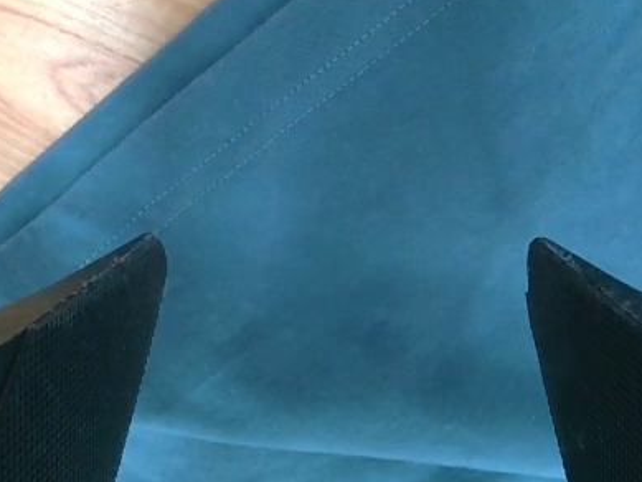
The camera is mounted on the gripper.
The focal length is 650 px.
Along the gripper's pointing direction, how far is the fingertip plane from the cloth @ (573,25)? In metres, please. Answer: Along where the gripper points, the separation between its tips and the cloth @ (573,25) is 0.036 m.
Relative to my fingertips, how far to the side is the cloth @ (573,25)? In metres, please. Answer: To line the gripper up with the cloth @ (573,25), it needs to move 0.051 m right.
